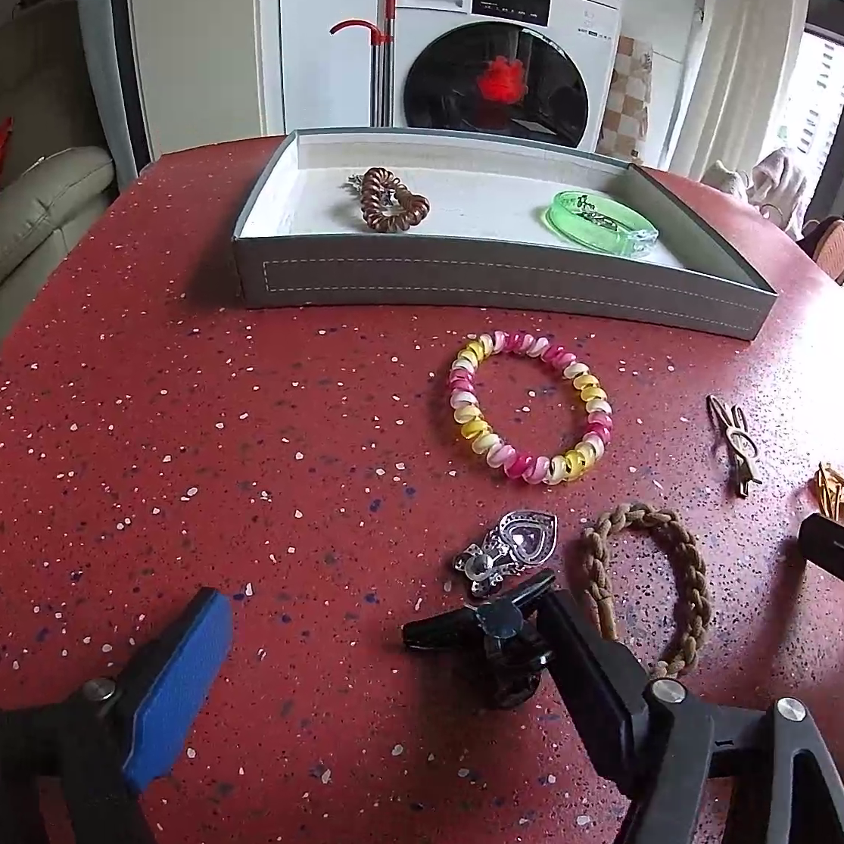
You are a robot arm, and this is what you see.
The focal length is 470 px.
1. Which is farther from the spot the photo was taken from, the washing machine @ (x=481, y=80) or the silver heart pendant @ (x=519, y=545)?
the washing machine
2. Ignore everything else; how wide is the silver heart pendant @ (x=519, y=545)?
0.6 in
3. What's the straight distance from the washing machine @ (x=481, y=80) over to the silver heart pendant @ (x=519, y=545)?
49.7 in
